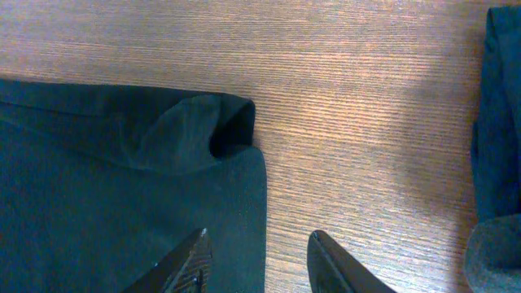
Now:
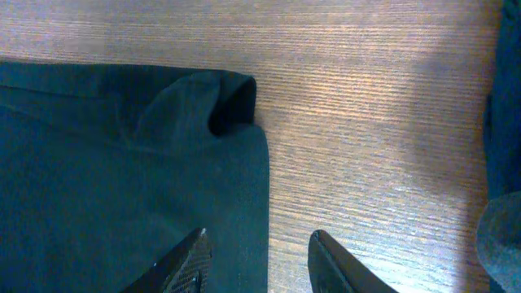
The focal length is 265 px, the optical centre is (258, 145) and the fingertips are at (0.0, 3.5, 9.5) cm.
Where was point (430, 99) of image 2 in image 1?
[420, 125]
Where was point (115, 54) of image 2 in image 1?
[119, 75]
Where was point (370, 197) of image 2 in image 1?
[364, 218]
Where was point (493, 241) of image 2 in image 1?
[480, 265]
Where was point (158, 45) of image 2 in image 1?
[161, 68]
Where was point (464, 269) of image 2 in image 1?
[455, 290]
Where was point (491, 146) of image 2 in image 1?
[478, 171]
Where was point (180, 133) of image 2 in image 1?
[181, 154]
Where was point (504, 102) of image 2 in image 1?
[489, 129]
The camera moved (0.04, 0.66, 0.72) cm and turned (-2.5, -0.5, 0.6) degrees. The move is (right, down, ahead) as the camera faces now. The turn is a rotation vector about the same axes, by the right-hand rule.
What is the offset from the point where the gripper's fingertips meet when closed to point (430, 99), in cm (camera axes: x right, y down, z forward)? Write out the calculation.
Same point in image 1: (420, 125)
Lens distortion: small
Corrected for the turn = (420, 125) rotated by (2.5, 0.5, -0.6) degrees = (424, 111)
Disparity in y = 111 - 99 = 12 px
Pixels from centre = 111 - 145 = -34 px
Depth = (focal length × move down - pixels from centre × move ahead) / disparity = (265 × 0.66 - (-34) × 0.72) / 12 = (174.9 - (-24.48)) / 12 = 199.38 / 12 = 16.6 cm
Right of the camera ≈ 10.9 cm
Down from the camera ≈ -2.9 cm
From the fingertips = (right, down, depth) - fingertips = (10.9, -2.9, 16.6) - (0.0, 3.5, 9.5) = (10.9, -6.4, 7.1) cm
Would closing now pinch that exact spot? no
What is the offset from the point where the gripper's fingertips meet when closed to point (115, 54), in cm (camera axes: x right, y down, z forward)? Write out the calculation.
Same point in image 1: (119, 75)
Lens distortion: small
Corrected for the turn = (119, 75) rotated by (2.5, 0.5, -0.6) degrees = (119, 64)
Disparity in y = 64 - 54 = 10 px
Pixels from centre = 64 - 145 = -81 px
Depth = (focal length × move down - pixels from centre × move ahead) / disparity = (265 × 0.66 - (-81) × 0.72) / 10 = (174.9 - (-58.32)) / 10 = 233.22 / 10 = 23.3 cm
Right of the camera ≈ -12.7 cm
Down from the camera ≈ -8.1 cm
From the fingertips = (right, down, depth) - fingertips = (-12.7, -8.1, 23.3) - (0.0, 3.5, 9.5) = (-12.7, -11.6, 13.8) cm
Would closing now pinch that exact spot? no
